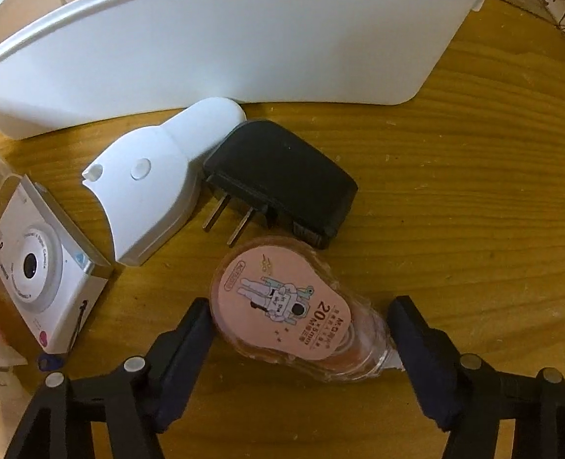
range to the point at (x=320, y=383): 0.114 metres
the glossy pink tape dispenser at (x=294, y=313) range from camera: 0.105 metres
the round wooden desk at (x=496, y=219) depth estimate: 0.126 metres
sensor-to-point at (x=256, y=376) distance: 0.117 metres
